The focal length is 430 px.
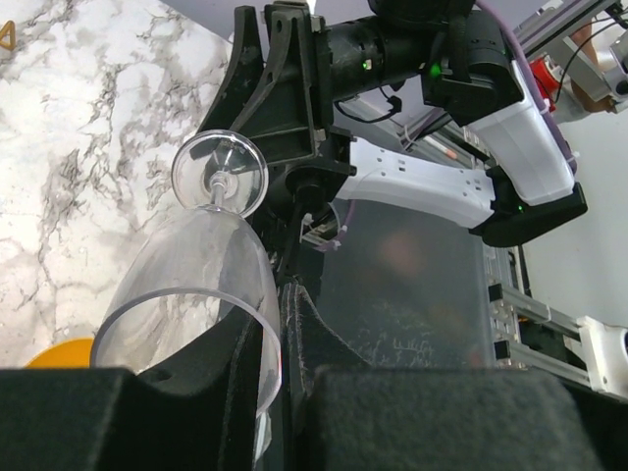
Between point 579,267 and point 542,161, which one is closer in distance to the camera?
point 542,161

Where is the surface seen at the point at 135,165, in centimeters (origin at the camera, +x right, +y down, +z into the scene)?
(-21.1, -8.3, 49.2)

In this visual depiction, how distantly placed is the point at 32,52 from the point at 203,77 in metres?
0.213

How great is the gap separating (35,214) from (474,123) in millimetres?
432

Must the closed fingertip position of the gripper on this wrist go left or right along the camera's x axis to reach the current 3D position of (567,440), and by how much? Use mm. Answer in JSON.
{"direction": "right", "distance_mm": 33}

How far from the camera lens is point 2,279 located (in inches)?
14.61

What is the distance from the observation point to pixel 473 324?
75.6 cm

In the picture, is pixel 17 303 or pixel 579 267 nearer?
pixel 17 303

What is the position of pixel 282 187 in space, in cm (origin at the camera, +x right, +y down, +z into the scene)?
(-4.1, -6.0, 53.7)

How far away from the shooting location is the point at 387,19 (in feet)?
1.048

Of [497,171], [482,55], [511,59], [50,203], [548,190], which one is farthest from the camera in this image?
[497,171]

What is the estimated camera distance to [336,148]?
49.5cm

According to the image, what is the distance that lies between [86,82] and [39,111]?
0.072m

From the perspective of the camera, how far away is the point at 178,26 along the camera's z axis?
615 mm

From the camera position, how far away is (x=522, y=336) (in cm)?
83.2

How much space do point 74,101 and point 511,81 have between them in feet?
1.494

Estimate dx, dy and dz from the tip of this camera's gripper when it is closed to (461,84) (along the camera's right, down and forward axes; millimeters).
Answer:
(130, -139, 192)

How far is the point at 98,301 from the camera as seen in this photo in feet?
1.354

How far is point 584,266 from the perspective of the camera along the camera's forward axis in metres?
2.197

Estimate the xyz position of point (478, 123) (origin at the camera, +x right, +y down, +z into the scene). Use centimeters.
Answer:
(15.1, -10.4, 40.0)

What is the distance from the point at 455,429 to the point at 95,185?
1.630 feet

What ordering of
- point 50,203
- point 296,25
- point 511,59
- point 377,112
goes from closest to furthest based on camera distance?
point 296,25 < point 511,59 < point 50,203 < point 377,112

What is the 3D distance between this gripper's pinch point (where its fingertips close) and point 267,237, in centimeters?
40.8

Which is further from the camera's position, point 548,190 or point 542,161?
point 548,190

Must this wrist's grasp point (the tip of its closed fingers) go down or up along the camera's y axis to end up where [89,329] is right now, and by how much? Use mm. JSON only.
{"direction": "down", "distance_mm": 70}

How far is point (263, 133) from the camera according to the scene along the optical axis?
308mm

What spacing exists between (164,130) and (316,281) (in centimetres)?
28.1
